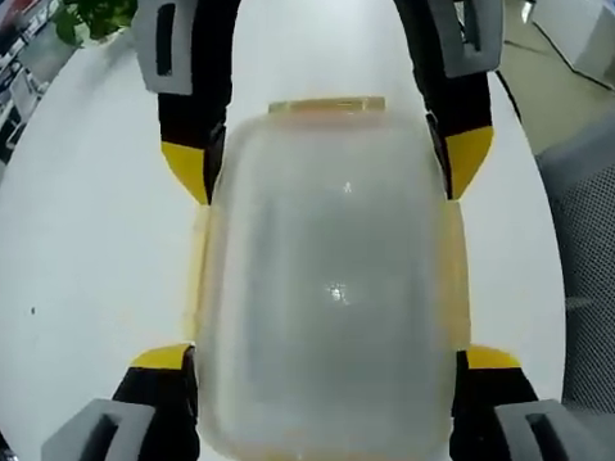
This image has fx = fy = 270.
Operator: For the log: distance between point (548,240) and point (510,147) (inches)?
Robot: Somewhere around 3.5 inches.
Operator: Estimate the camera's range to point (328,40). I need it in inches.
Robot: Roughly 10.0 inches.
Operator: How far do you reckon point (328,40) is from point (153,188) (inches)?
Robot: Just about 9.6 inches.
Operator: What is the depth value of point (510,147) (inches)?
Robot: Roughly 7.1 inches.
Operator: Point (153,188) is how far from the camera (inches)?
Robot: Looks like 8.9 inches.
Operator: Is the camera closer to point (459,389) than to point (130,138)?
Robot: yep
